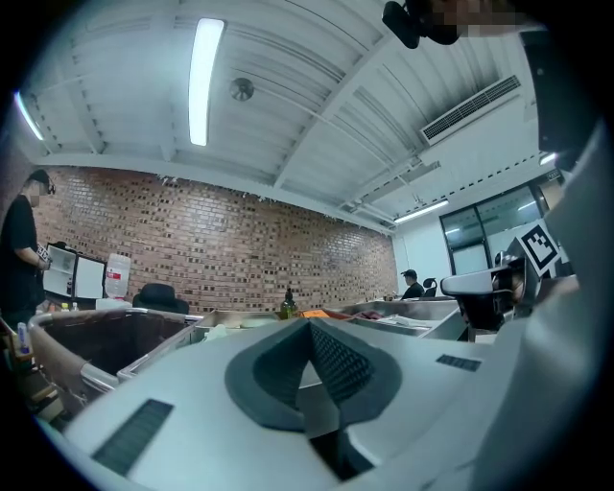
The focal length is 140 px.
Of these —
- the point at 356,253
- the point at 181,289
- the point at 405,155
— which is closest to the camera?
the point at 181,289

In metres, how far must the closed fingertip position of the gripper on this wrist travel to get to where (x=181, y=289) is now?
2.510

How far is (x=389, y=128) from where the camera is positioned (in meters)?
1.954

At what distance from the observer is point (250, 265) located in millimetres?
2297

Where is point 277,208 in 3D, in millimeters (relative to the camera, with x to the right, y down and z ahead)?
(-674, -733, 2956)

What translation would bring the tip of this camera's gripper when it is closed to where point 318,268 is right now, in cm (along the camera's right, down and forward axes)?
(16.8, 49.1, 288.6)

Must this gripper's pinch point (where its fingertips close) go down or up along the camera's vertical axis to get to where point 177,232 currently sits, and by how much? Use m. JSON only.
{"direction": "up", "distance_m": 0.224}

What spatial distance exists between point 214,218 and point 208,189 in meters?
0.636

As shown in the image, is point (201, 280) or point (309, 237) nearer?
point (201, 280)

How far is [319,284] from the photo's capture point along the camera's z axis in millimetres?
2905

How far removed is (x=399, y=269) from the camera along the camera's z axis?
4775mm

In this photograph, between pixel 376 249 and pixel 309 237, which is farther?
pixel 376 249

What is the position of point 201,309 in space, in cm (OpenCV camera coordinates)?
(-156.9, 96.6, 171.2)

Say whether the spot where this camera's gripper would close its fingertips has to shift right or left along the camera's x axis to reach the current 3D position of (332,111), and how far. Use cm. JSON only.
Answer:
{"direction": "right", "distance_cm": 31.3}

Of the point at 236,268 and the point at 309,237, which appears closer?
the point at 236,268

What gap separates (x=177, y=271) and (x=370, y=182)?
411.4 cm

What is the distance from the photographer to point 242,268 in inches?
86.98

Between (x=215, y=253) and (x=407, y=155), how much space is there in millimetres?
4044

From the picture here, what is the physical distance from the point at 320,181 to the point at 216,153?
237.5 cm

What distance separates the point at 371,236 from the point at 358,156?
8.858 feet

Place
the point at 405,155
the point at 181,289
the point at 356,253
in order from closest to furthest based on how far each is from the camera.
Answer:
the point at 181,289 < the point at 405,155 < the point at 356,253

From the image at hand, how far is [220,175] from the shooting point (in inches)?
97.61

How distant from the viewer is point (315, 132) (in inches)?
75.65

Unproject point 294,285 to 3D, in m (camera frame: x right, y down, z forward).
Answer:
(-0.288, 0.779, 2.588)

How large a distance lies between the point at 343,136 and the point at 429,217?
4.387 m

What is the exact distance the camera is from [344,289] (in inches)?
127.00

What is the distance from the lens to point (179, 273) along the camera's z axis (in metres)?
1.702
